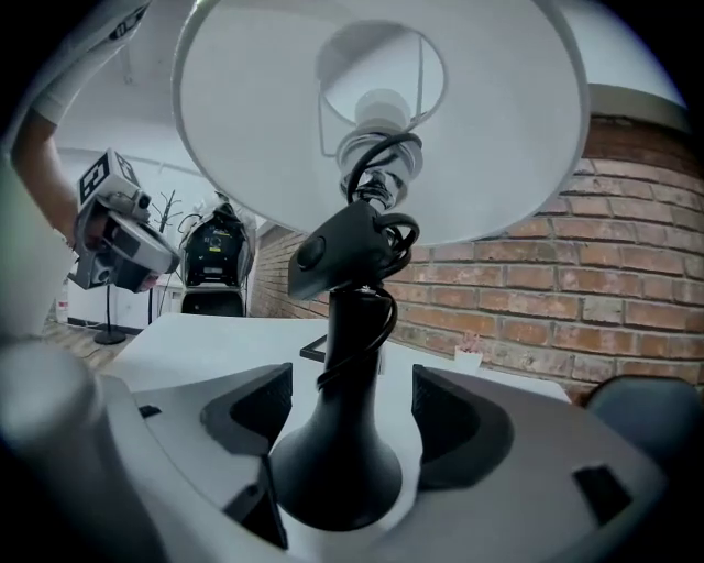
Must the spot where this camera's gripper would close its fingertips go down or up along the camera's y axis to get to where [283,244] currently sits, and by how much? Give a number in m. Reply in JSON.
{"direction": "up", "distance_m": 0.356}

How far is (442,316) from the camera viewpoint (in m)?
0.391

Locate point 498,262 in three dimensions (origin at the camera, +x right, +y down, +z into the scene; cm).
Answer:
(33.9, -4.5, 31.1)

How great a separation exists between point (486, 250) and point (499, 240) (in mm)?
40

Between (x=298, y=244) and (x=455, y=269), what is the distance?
3.117 ft

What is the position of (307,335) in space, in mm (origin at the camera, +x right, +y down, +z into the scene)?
(-126, 152, 444)

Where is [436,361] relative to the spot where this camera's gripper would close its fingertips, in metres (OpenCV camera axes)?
(0.202, 0.133, 0.236)

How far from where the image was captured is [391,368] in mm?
293

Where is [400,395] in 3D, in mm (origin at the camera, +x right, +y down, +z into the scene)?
(69, 162, 205)

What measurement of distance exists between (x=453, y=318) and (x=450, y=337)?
47 millimetres

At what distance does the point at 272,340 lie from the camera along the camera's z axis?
360 mm

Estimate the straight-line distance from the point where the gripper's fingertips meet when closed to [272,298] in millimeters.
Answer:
1363

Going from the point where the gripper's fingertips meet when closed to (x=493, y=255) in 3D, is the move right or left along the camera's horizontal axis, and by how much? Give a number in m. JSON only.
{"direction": "right", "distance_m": 0.340}

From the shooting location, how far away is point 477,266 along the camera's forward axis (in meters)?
0.345

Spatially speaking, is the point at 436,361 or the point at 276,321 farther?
the point at 276,321

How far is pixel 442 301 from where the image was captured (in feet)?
1.303

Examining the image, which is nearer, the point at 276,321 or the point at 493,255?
the point at 493,255

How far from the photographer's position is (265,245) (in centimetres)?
171.0

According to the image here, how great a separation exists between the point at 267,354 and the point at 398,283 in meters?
0.397

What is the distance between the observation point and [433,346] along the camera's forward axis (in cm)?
39.1

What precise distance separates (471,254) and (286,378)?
1.481ft

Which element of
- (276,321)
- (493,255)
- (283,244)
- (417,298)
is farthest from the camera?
(283,244)

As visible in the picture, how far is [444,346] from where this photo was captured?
1.218 feet

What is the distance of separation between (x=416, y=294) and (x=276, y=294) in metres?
1.105

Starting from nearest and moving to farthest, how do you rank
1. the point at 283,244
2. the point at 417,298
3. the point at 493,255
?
the point at 493,255 < the point at 417,298 < the point at 283,244

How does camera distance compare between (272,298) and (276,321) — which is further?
(272,298)

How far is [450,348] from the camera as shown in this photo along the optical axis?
0.361 metres
